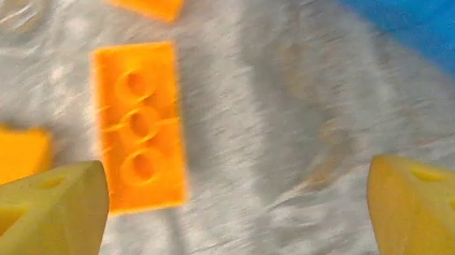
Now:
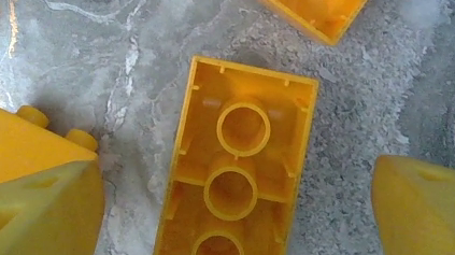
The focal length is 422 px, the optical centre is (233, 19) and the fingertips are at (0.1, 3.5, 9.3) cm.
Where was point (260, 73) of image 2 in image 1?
[135, 47]
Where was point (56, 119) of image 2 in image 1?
[13, 128]
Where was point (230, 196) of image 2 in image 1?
[139, 129]
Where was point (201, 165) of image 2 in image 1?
[117, 117]
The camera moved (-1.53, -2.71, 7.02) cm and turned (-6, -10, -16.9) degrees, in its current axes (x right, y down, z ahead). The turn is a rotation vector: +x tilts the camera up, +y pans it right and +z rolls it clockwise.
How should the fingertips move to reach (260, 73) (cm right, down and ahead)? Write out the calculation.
Match in image 1: (135, 47)
Lens distortion: small
With the camera's turn undone = (135, 47) rotated by (6, 10, 16.9) degrees = (212, -15)
Shift in y = -15 − 73 = -88 px
Pixels from centre = -15 − 19 = -34 px
Depth = (focal length × move down − pixels from centre × move ahead) / shift = (422 × (-2.71) − (-34) × 7.02) / (-88) = (-1143.62 − (-238.68)) / (-88) = -904.94 / (-88) = 10.3 cm
Right of the camera = (x − centre x) × depth / focal length = (260 − 233) × 10.3 / 422 = 0.7 cm
Down from the camera = (y − centre y) × depth / focal length = (73 − 19) × 10.3 / 422 = 1.3 cm
Offset = (right, down, depth) − fingertips = (0.7, 1.3, 10.3) − (0.1, 3.5, 9.3) = (0.6, -2.2, 1.0) cm
Between the fingers? no
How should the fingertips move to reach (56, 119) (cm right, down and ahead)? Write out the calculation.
Match in image 1: (13, 128)
Lens distortion: small
With the camera's turn undone = (13, 128) rotated by (6, 10, 16.9) degrees = (87, 24)
Shift in y = 24 − 119 = -95 px
Pixels from centre = 24 − 19 = 5 px
Depth = (focal length × move down − pixels from centre × move ahead) / shift = (422 × (-2.71) − 5 × 7.02) / (-95) = (-1143.62 − 35.1) / (-95) = -1178.72 / (-95) = 12.4 cm
Right of the camera = (x − centre x) × depth / focal length = (56 − 233) × 12.4 / 422 = -5.2 cm
Down from the camera = (y − centre y) × depth / focal length = (119 − 19) × 12.4 / 422 = 2.9 cm
Offset = (right, down, depth) − fingertips = (-5.2, 2.9, 12.4) − (0.1, 3.5, 9.3) = (-5.3, -0.6, 3.1) cm
Between the fingers? no
